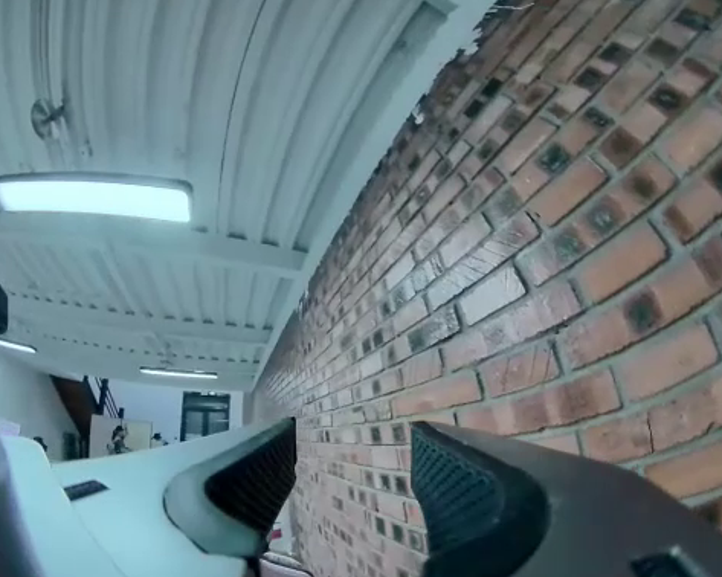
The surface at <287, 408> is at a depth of 1.4 meters.
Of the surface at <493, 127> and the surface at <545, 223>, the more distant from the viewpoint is the surface at <493, 127>.
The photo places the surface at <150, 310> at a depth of 2.0 meters.
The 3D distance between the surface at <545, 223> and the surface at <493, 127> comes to 0.2 meters.
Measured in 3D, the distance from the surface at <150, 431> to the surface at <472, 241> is 7.2 meters.
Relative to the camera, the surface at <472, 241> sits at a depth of 0.4 meters.
